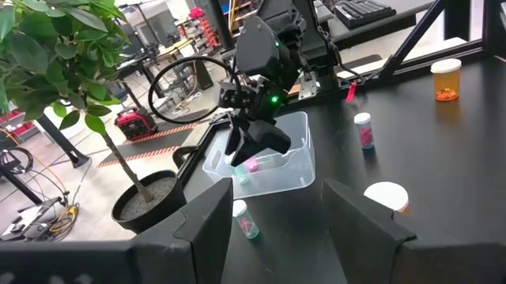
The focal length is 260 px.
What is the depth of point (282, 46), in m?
0.356
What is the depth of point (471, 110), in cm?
43.8
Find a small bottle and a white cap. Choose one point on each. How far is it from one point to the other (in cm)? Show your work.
Small bottle: pixel (362, 117), depth ≈ 43.7 cm
White cap: pixel (448, 65), depth ≈ 46.3 cm
Offset in the image plane ≈ 19.7 cm
Depth offset = 46.3 - 43.7 = 2.6 cm
Straight-line distance = √(offset in the image plane² + depth offset²) = √(19.7² + 2.6²) = 19.9 cm
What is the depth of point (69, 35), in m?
0.286
